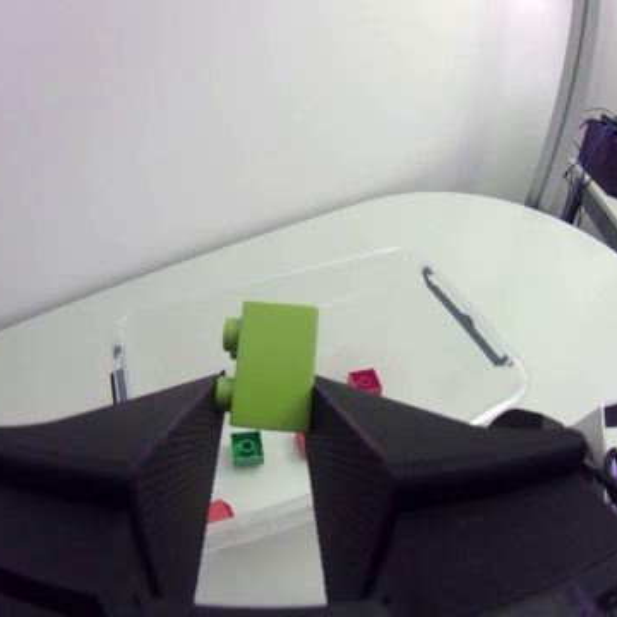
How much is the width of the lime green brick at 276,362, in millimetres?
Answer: Best guess: 20 mm.
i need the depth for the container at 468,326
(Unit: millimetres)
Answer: Roughly 297 mm from the viewpoint.
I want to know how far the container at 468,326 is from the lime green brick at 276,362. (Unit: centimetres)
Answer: Approximately 26.8 cm.
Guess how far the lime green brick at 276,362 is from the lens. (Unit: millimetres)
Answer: Depth: 93 mm.
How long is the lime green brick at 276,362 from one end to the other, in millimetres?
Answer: close to 32 mm
